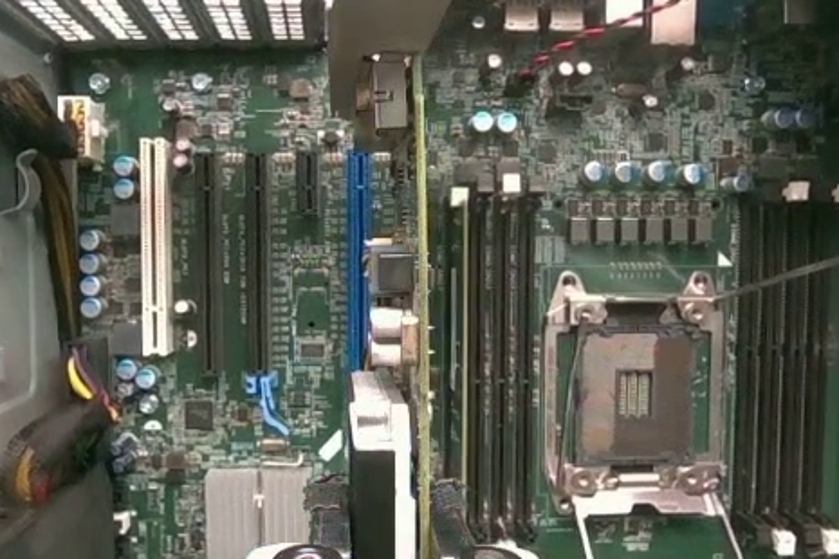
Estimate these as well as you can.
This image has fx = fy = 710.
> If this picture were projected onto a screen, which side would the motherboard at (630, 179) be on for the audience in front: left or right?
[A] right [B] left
A
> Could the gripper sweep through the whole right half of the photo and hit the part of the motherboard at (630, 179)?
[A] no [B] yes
B
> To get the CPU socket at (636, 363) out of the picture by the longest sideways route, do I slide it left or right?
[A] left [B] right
A
